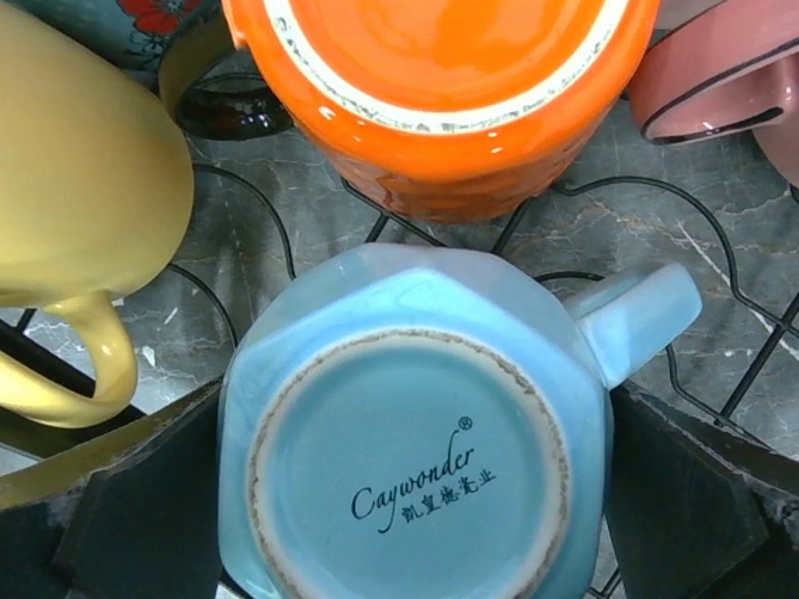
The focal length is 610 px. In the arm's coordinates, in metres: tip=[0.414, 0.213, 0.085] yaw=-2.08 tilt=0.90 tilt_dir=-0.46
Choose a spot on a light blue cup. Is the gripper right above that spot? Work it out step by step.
Light blue cup: at (413, 436)
Going straight down, the gripper lands at: (418, 380)
Error right in the picture ≈ 0.003 m
Error up in the picture ≈ -0.003 m
Picture right, in the arm's axes = (cos(yaw), sin(yaw)) = (cos(-2.08), sin(-2.08)) = (-0.487, -0.873)
Picture up, in the arm's axes = (-sin(yaw), cos(yaw)) = (0.873, -0.487)
Move = error right × picture right + error up × picture up = 0.003 × (-0.487, -0.873) + (-0.003) × (0.873, -0.487) = (-0.004, -0.001) m
Target = tip + move = (0.414, 0.213) + (-0.004, -0.001) = (0.410, 0.212) m
Length of the move = √((-0.004)² + (-0.001)²) = 0.004 m
Lined up (within 0.02 m)? 0.004 < 0.02, so yes
